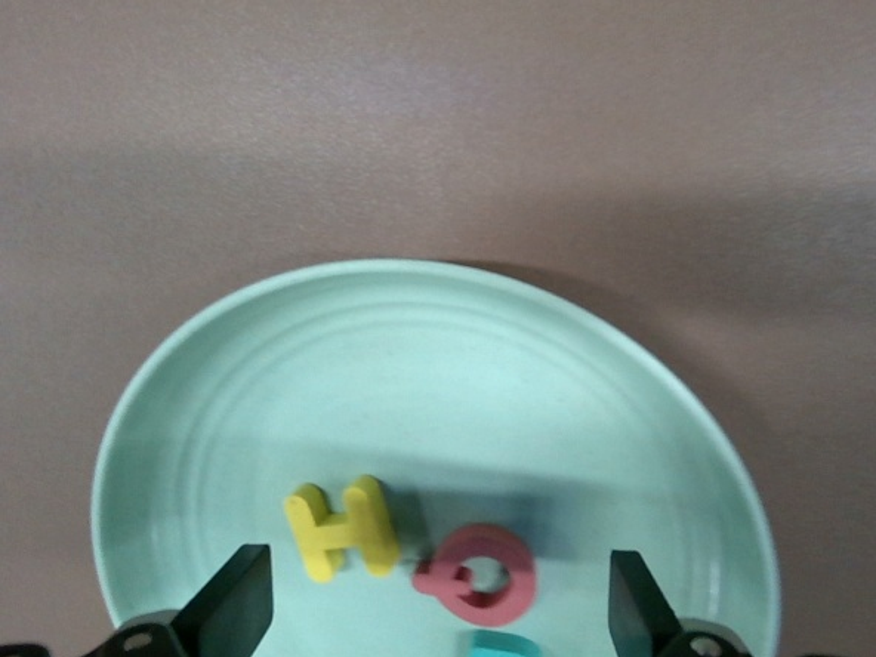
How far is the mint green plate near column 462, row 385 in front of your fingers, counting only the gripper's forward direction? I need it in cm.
The mint green plate near column 462, row 385 is 0.8 cm ahead.
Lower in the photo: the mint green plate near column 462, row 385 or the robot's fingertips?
In the photo, the robot's fingertips appear lower than the mint green plate near column 462, row 385.
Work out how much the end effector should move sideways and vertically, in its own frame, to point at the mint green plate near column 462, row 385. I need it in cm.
You'd move 0.6 cm to the right and 5.5 cm up.
